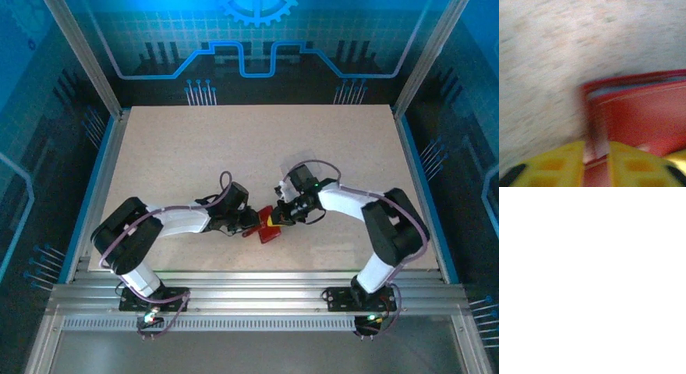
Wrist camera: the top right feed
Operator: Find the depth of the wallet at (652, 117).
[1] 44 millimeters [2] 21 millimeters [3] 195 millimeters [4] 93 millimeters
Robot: 4
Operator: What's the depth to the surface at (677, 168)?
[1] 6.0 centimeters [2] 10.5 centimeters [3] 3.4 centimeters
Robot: 1
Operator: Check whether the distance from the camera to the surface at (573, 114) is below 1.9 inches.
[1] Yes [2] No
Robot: 2
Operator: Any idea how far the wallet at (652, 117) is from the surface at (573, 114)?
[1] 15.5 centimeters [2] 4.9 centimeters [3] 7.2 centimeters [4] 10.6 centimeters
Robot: 2
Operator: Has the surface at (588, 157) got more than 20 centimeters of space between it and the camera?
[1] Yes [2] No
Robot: 2
